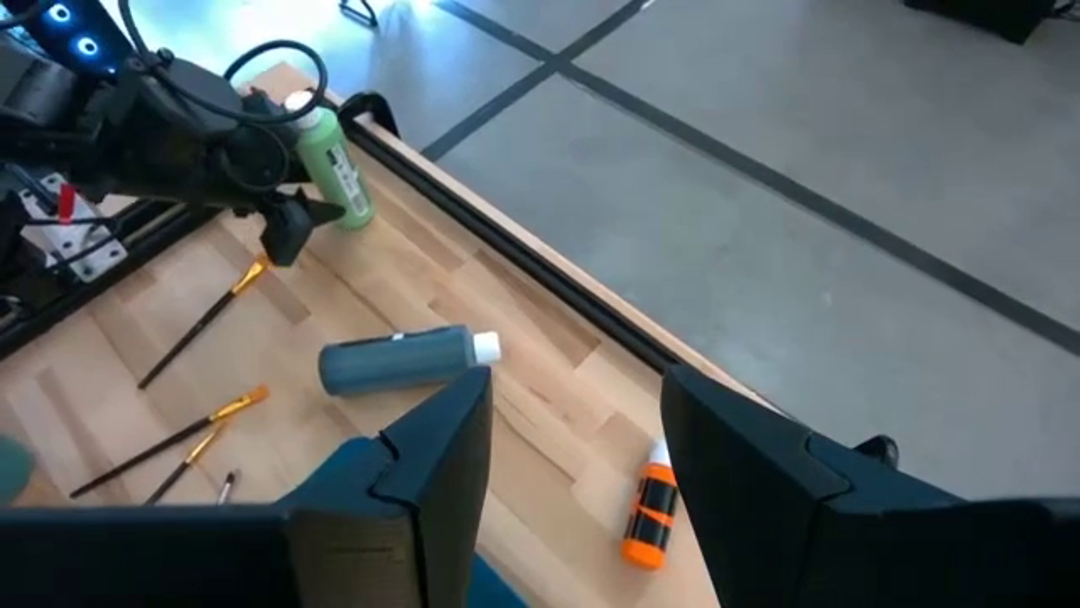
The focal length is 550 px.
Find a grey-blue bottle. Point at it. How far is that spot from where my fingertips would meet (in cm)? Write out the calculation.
Where the fingertips would meet: at (590, 392), depth ≈ 10.9 cm
Grey-blue bottle: at (402, 360), depth ≈ 49.3 cm
Forward = object depth - fingertip depth = 49.3 - 10.9 = 38.4 cm
Right of the fingertips ≈ -13.1 cm
Down from the fingertips ≈ 3.7 cm
Straight-line distance = sqrt(forward^2 + right^2 + down^2) = sqrt(38.4^2 + (-13.1)^2 + 3.7^2) = 40.7 cm
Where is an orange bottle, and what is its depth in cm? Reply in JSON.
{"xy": [647, 534], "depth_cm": 42.3}
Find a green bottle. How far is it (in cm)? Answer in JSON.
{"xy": [321, 146], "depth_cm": 54.1}
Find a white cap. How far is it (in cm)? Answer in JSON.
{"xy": [485, 340], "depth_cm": 50.7}
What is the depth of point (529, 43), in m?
2.192
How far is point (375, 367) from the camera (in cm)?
49.2
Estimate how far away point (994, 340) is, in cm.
143.9
